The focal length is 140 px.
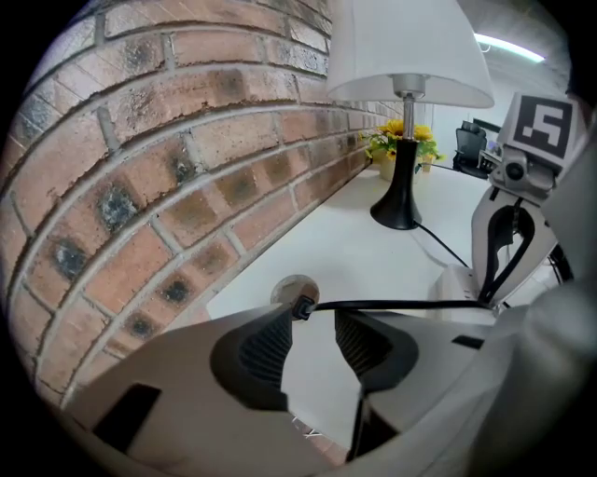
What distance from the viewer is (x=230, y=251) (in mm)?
177

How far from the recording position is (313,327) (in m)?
0.127

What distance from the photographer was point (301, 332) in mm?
125

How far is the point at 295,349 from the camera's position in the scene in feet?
0.367

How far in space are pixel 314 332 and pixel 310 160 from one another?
0.266m

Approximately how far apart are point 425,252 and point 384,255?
0.065 meters

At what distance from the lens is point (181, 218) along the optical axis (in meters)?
0.117

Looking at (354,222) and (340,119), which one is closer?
(354,222)

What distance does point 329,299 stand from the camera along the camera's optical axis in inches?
5.83

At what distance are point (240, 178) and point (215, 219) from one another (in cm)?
5.9

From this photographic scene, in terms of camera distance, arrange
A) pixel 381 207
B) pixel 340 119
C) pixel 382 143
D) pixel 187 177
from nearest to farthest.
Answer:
pixel 187 177 < pixel 381 207 < pixel 340 119 < pixel 382 143

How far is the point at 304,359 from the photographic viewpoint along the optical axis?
0.104 meters

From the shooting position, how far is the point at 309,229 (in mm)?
248

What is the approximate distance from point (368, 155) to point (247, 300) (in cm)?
44.6

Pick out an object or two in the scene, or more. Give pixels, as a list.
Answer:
- cord (392, 305)
- power strip (456, 282)

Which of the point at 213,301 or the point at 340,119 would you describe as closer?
the point at 213,301

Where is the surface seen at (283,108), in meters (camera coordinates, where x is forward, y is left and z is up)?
(0.164, 0.037, 0.182)

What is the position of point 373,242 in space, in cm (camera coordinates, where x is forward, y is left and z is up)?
(20.1, -9.8, -1.5)
